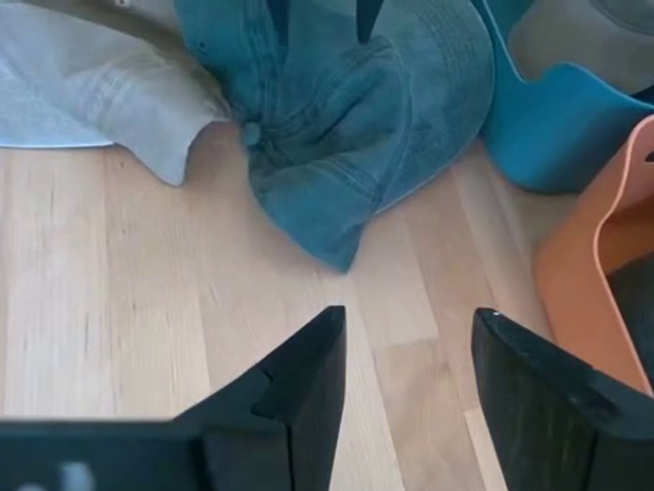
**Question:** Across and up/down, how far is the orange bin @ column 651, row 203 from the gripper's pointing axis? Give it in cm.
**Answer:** The alignment correction needed for the orange bin @ column 651, row 203 in the end effector's frame is 20.3 cm to the right and 2.9 cm down.

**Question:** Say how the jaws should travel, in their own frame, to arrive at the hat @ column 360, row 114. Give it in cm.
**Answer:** To get to the hat @ column 360, row 114: 1.5 cm to the left, 3.9 cm up and 18.7 cm forward.

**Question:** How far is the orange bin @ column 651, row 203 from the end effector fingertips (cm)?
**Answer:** About 32.1 cm from the orange bin.

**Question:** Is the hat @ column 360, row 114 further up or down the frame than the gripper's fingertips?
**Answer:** The hat @ column 360, row 114 is further up in the frame.

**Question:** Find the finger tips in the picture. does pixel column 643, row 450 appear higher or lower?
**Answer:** In the picture, pixel column 643, row 450 appears lower than the finger tips.

